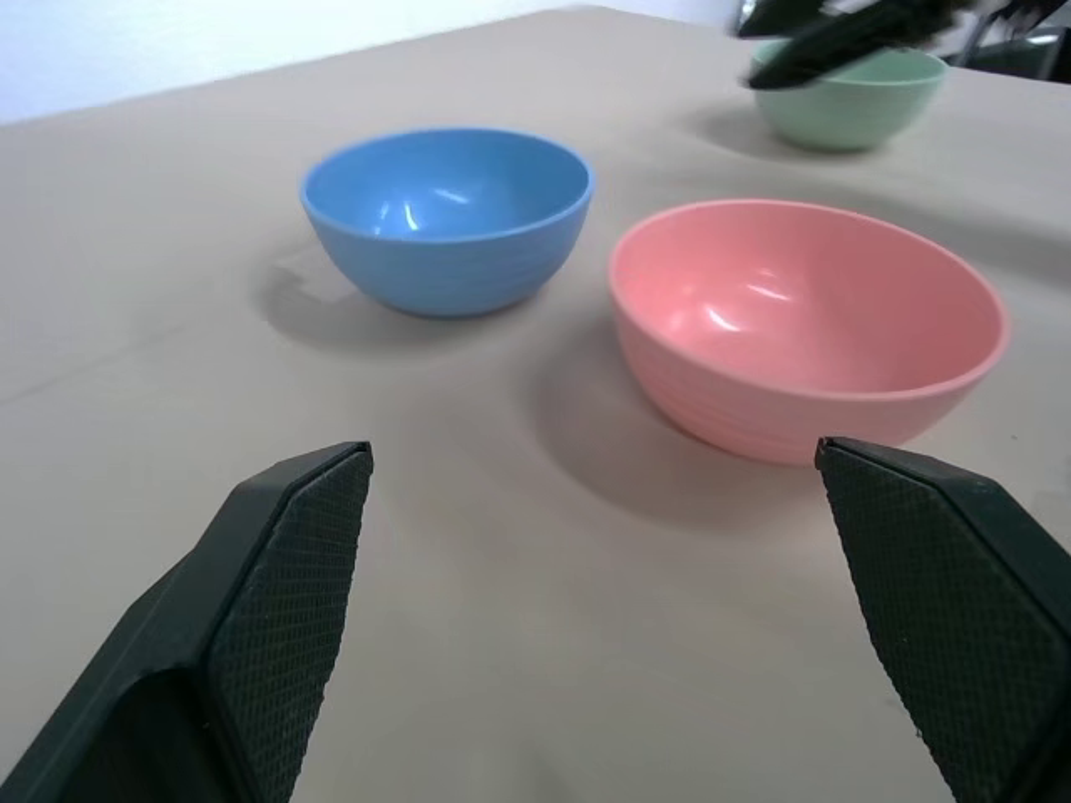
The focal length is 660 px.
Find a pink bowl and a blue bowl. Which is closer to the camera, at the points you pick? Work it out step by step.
Pink bowl: at (782, 325), depth ≈ 27.9 cm
Blue bowl: at (447, 221), depth ≈ 35.2 cm
Depths: 27.9 < 35.2
Closer to the camera: pink bowl
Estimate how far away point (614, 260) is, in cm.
24.2
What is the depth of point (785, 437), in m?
0.203
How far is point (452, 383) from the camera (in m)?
0.270
